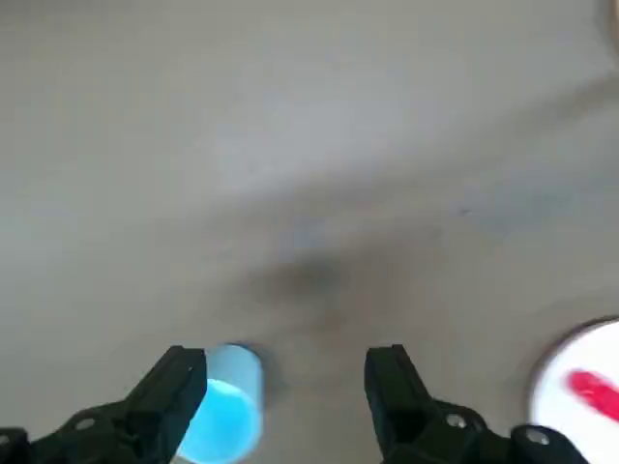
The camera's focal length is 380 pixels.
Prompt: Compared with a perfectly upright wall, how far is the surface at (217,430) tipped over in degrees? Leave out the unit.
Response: 22

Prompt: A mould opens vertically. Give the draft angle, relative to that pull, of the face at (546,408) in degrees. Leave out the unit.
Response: 78

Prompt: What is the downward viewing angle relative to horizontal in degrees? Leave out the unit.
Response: 81

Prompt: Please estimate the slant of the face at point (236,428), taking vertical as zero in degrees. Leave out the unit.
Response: 17

